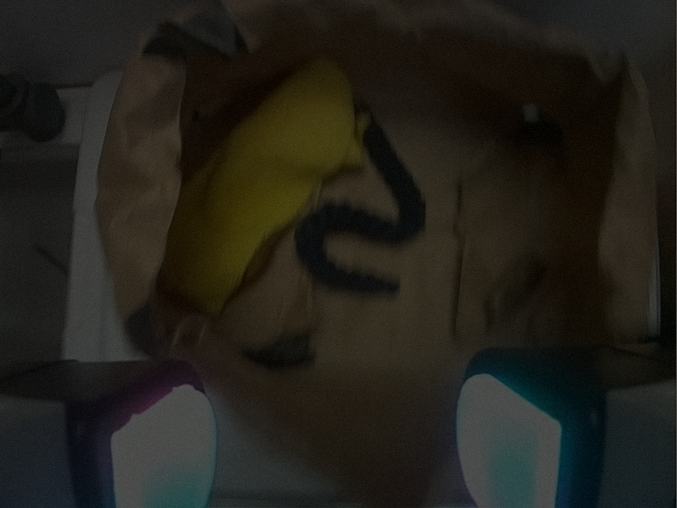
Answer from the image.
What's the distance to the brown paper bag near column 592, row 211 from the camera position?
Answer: 158mm
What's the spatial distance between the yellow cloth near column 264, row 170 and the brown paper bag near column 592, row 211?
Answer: 184mm
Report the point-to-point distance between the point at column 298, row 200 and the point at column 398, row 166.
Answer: 73mm
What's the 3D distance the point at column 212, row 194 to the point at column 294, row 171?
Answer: 56mm
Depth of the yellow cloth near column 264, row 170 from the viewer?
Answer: 228mm
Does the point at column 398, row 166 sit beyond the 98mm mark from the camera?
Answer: yes
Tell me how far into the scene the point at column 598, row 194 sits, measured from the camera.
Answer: 152mm
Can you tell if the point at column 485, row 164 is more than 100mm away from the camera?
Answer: yes
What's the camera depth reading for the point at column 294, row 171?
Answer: 232mm
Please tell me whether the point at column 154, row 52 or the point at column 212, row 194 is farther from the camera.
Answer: the point at column 212, row 194
